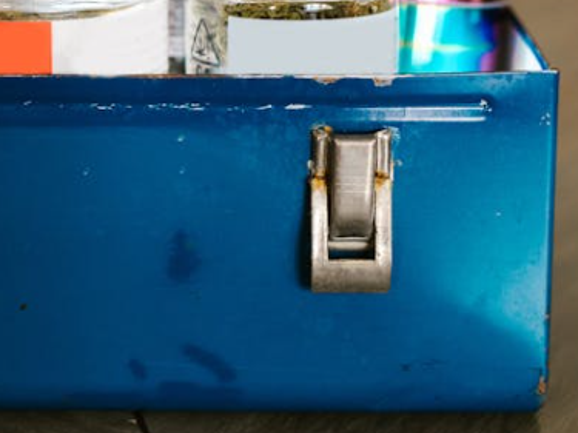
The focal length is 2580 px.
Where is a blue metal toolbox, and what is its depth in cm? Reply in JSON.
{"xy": [65, 238], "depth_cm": 69.5}
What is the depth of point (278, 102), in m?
0.685
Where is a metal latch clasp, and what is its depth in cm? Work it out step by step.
Pixel: (350, 213)
Endpoints: (350, 292), (352, 134)
Apparent span = sqrt((352 - 350)**2 + (292 - 134)**2) = 158 px
Physical span ~ 4.2 cm
Depth = focal length * physical span / apparent span = 2580 * 4.2 / 158 = 68.6 cm
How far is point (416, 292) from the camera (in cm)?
69.6
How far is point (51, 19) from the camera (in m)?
0.699
